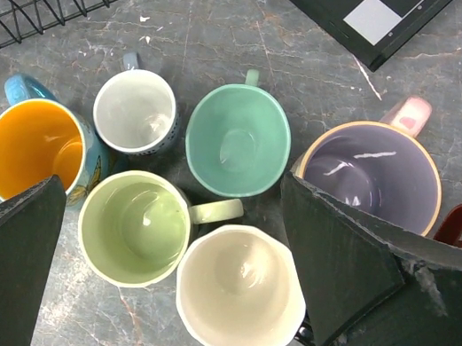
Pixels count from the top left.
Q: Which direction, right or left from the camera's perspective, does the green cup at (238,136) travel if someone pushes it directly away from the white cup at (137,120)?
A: right
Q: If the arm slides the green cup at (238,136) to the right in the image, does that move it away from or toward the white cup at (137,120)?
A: away from
